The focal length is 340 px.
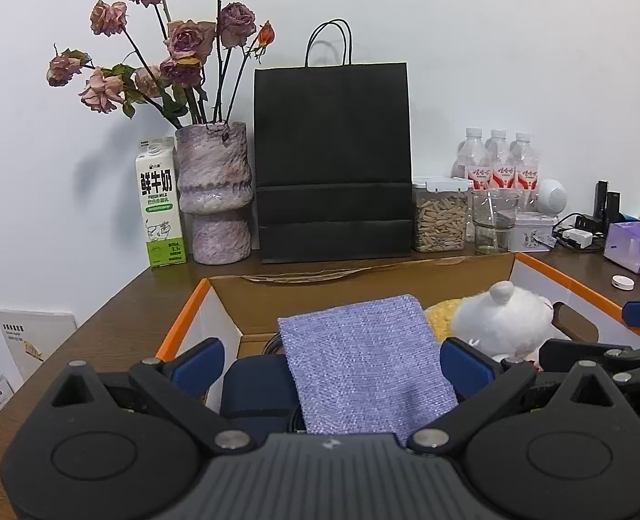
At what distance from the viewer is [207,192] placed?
52.8cm

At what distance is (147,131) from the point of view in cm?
60.8

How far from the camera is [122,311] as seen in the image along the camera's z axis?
41.2 centimetres

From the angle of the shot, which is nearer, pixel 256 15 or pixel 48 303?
pixel 256 15

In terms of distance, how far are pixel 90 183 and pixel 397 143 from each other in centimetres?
66.4

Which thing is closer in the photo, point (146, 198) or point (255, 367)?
point (255, 367)

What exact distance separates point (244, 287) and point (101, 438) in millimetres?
268

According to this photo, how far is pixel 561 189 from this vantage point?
23.19 inches

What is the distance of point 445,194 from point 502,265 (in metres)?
0.245

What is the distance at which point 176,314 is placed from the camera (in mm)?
401

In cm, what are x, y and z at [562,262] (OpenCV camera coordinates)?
(43.0, 0.5, 49.3)

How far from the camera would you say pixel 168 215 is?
567 mm

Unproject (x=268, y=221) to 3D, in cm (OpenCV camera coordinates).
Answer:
(-8.4, -6.3, 55.5)

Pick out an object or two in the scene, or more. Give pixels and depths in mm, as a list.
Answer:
- purple cloth (363, 366): 194 mm

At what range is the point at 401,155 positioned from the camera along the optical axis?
52.2 cm

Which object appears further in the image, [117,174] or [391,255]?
[117,174]

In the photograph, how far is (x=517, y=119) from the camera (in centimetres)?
60.4

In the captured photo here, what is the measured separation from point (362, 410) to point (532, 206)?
2.127 ft
